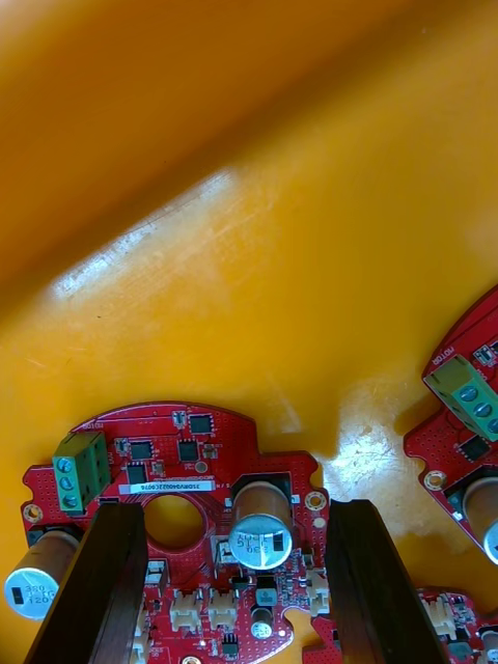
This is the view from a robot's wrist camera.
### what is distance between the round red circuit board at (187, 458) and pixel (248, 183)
7.6 cm.

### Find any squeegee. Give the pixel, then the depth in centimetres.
Not in view.

